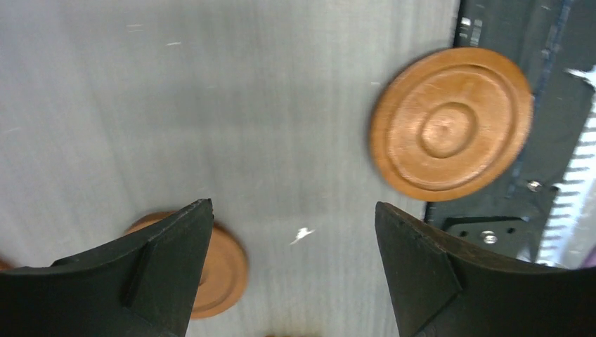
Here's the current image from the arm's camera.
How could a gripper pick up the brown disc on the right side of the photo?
Grip it by opposite edges.
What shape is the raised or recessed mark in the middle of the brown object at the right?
It is a circle.
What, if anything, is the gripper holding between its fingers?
The gripper isn't holding anything between its fingers.
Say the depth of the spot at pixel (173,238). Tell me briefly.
Around 10.3 cm.
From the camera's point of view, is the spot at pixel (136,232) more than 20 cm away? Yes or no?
No.
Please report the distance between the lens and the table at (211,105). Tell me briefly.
The depth is 20.2 cm.
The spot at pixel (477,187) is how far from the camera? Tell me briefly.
It's about 22.5 cm away.
